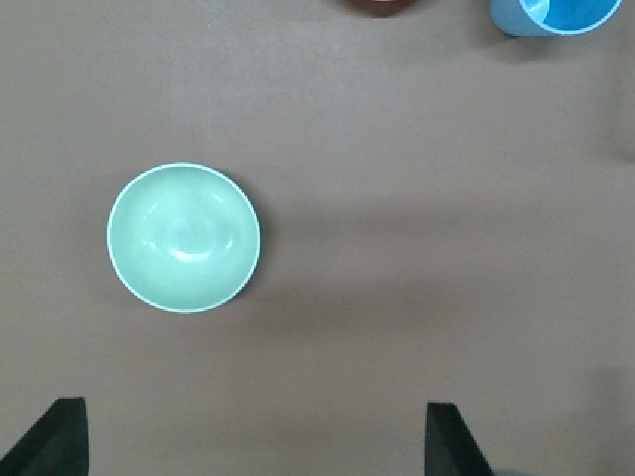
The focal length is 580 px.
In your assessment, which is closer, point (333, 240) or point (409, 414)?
point (333, 240)

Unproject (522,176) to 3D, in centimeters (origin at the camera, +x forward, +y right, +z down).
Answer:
(55.4, 19.6, -6.0)

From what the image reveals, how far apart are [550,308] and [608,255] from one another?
0.076m

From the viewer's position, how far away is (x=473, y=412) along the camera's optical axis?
601 mm

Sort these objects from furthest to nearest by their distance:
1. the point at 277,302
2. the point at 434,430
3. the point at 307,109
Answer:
the point at 277,302 → the point at 307,109 → the point at 434,430

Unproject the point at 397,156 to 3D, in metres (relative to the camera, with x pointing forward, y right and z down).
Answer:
(0.548, 0.076, -0.078)

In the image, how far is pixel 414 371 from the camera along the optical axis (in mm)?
591

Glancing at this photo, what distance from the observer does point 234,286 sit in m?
0.526

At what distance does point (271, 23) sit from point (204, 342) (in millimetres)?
318

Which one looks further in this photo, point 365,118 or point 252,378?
point 252,378

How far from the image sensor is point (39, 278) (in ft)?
1.851

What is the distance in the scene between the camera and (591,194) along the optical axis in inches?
21.99

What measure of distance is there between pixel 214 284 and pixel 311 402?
161 mm

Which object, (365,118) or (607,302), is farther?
(607,302)

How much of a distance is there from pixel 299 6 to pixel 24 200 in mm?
323

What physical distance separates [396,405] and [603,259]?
9.86 inches

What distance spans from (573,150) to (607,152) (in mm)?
33

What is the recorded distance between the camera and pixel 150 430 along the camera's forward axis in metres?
0.598

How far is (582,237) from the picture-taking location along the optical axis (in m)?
0.567

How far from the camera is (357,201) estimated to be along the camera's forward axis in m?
0.556

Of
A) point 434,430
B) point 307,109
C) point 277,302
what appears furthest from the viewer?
point 277,302

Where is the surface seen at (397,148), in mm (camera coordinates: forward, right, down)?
(546, 76, -86)

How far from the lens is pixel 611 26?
0.527 m
